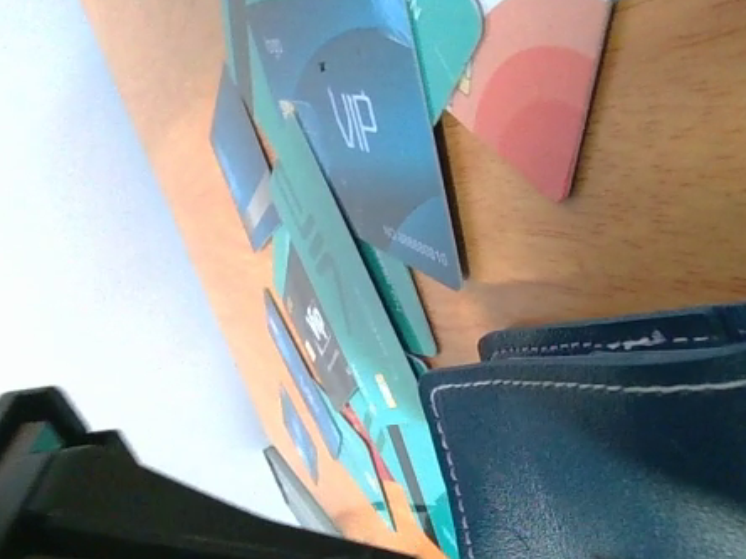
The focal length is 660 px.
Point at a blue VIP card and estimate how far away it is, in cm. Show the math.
Location: (239, 153)
Endpoints: (217, 97), (272, 234)
Size in the image = sqrt((272 - 217)^2 + (234 - 97)^2) = 148 px
True size: about 5.4 cm
Depth = focal length * true size / size in the image = 660 * 5.4 / 148 = 24.1 cm
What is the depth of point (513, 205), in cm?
10.1
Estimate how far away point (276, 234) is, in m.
0.250
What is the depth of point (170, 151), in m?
0.430
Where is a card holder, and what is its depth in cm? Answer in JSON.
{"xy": [682, 459], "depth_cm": 7.0}
